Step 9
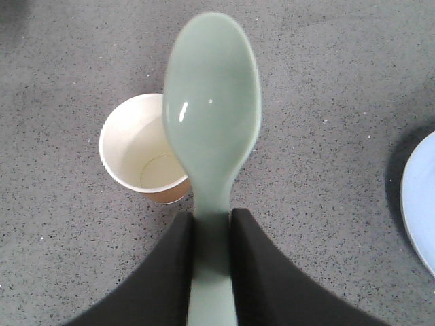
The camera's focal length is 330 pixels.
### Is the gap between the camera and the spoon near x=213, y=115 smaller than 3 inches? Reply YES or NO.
NO

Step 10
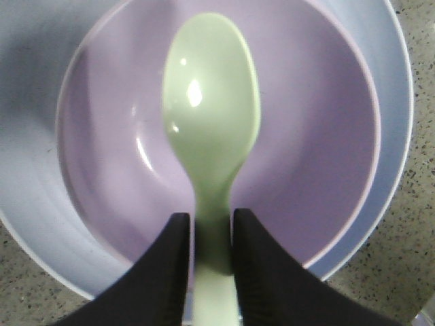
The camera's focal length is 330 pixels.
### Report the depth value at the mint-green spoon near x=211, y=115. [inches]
~4.7 inches

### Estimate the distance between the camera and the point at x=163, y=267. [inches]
~3.1 inches

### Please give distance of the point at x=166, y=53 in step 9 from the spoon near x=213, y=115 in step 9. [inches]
~13.6 inches

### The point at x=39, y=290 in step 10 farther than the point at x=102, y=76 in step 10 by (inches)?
~1.6 inches

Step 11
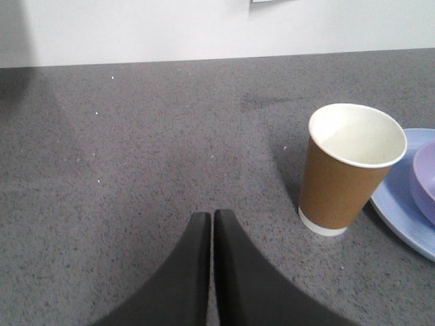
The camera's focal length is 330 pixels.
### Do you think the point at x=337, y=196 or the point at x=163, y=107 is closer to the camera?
The point at x=337, y=196

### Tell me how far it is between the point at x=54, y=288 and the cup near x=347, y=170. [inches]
~11.9 inches

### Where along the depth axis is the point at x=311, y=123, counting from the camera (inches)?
~12.8 inches

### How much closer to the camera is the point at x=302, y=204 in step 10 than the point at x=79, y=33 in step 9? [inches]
12.1 inches

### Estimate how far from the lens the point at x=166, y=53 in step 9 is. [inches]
~18.4 inches

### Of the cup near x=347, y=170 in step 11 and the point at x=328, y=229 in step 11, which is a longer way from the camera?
The point at x=328, y=229 in step 11

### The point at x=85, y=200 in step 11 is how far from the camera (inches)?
~16.4 inches

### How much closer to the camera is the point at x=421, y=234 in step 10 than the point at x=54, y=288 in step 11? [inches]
4.7 inches

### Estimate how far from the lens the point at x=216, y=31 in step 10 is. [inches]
~4.7 inches

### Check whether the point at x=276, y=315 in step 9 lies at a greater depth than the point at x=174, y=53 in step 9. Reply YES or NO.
NO

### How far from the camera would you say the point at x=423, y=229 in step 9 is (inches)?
~14.7 inches

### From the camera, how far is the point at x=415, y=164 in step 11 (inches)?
~15.0 inches

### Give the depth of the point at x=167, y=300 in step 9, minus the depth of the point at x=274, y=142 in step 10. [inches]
-4.9 inches

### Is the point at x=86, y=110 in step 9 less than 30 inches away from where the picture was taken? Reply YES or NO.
YES

